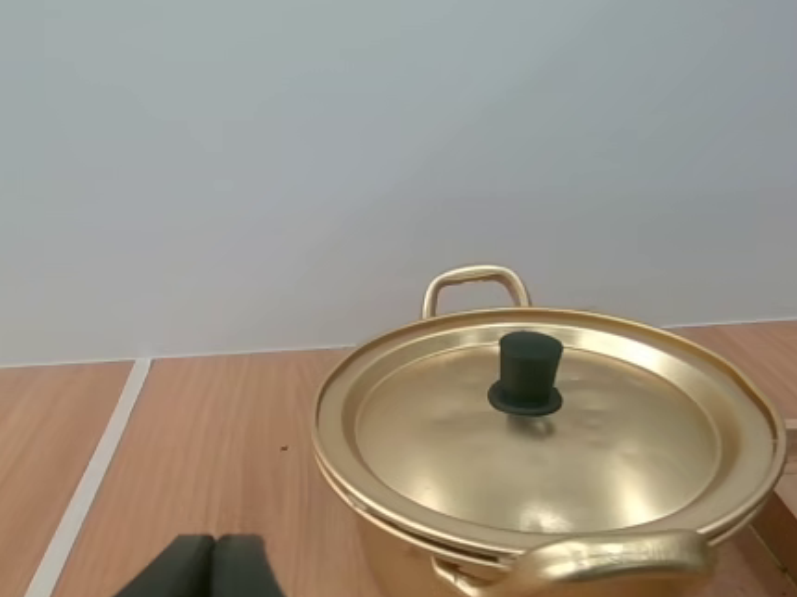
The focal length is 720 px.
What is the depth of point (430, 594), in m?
0.251
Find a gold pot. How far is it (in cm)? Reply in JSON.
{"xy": [543, 466], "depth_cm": 24.7}
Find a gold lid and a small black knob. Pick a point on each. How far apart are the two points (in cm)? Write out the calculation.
Gold lid: at (658, 442), depth ≈ 25.3 cm
Small black knob: at (531, 355), depth ≈ 26.2 cm
Difference across the image ≈ 5.3 cm
Depth difference = 26.2 − 25.3 = 0.9 cm
Distance = √(difference across the image² + depth difference²) = √(5.3² + 0.9²) = 5.4 cm
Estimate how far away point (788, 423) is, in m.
0.337
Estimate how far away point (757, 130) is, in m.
0.414
